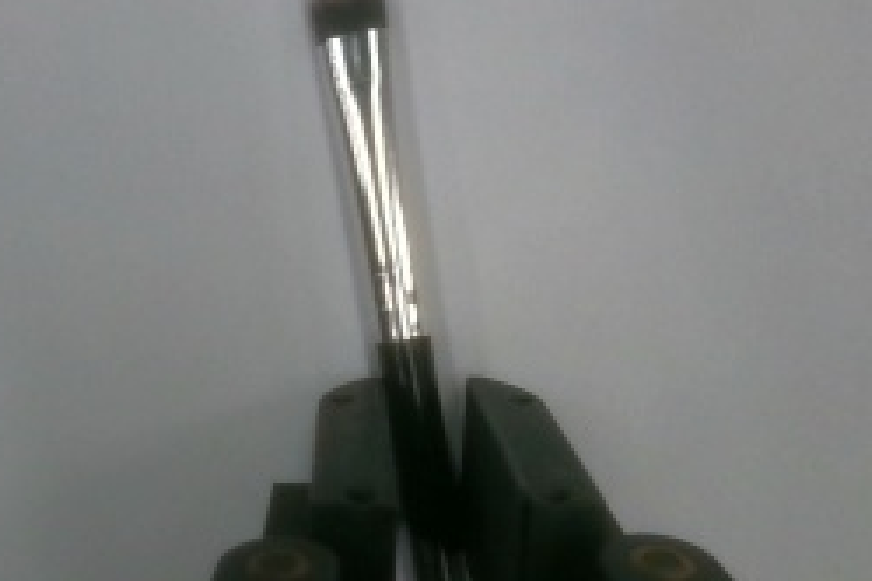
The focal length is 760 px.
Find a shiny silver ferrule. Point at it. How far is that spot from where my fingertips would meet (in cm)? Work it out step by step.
Where the fingertips would meet: at (412, 432), depth: about 11.2 cm
Shiny silver ferrule: at (355, 57), depth: about 10.6 cm
Forward = object depth - fingertip depth = 10.6 - 11.2 = -0.6 cm
Right of the fingertips: about -0.8 cm
Down from the fingertips: about -5.3 cm
Straight-line distance = sqrt(forward^2 + right^2 + down^2) = sqrt((-0.6)^2 + (-0.8)^2 + (-5.3)^2) = 5.4 cm
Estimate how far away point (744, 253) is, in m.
0.111
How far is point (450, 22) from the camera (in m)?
0.106
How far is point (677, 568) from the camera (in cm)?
6.6
